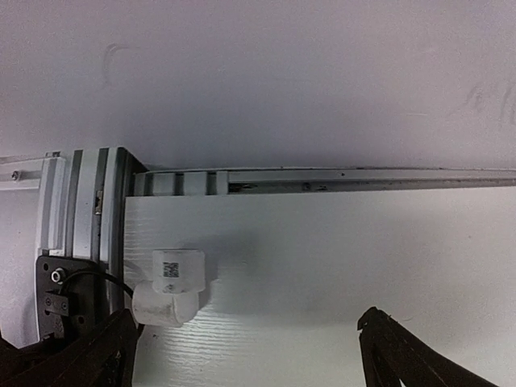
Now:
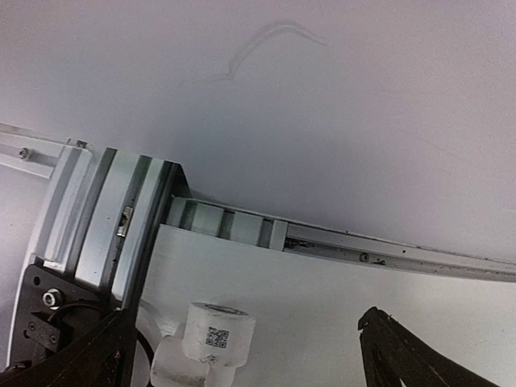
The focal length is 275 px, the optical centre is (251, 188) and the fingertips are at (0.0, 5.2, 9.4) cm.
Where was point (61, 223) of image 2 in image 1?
[54, 219]
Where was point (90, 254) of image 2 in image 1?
[79, 234]
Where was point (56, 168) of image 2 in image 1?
[42, 178]
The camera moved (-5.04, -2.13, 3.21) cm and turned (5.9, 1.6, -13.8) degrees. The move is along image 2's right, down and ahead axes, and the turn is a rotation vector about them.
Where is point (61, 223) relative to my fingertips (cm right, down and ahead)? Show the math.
Match in image 1: (54, 219)
Lens distortion: too large to triangulate
Depth ≈ 16.4 cm
Right of the camera ≈ -13.6 cm
Down from the camera ≈ 2.5 cm
Offset = (right, down, depth) - fingertips = (-13.6, 2.5, 16.4) - (0.0, 5.2, 9.4) = (-13.6, -2.7, 7.0) cm
Would the fingertips close on that exact spot? no
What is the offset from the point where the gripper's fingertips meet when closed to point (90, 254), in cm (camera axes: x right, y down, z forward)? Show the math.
Match in image 1: (79, 234)
Lens distortion: too large to triangulate
Depth ≈ 15.9 cm
Right of the camera ≈ -10.8 cm
Down from the camera ≈ 4.4 cm
Offset = (right, down, depth) - fingertips = (-10.8, 4.4, 15.9) - (0.0, 5.2, 9.4) = (-10.8, -0.8, 6.5) cm
Would the fingertips close on that exact spot? no
